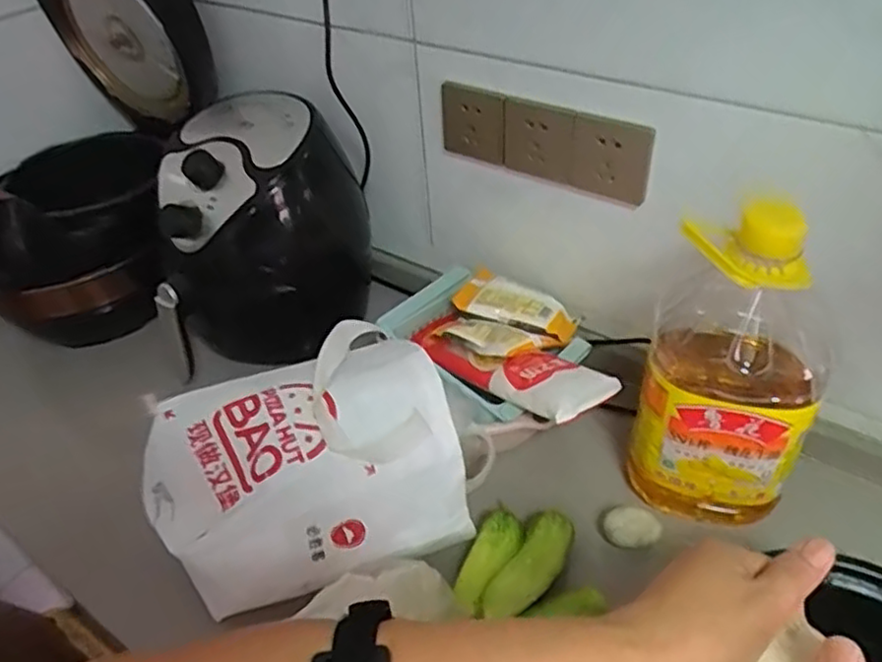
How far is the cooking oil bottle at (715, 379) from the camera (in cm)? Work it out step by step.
Edges: (780, 197), (700, 519)
Physical span ≈ 32.1 cm
Span in pixels = sqrt((780 - 700)^2 + (519 - 197)^2) = 332 px
Focal length ≈ 690 px
Distance from the camera = focal length * physical span / span in pixels = 690 * 32.1 / 332 = 66.7 cm
